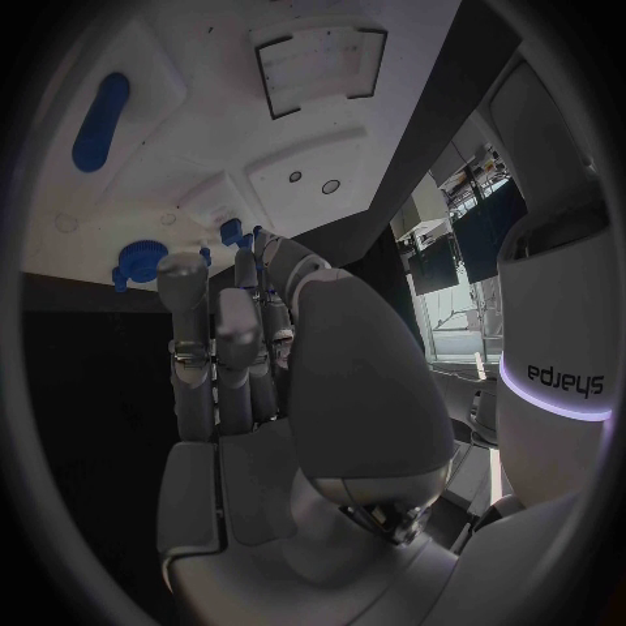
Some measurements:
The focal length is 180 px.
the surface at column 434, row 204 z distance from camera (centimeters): 126.8
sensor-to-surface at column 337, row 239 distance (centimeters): 38.4
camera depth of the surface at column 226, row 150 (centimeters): 9.9
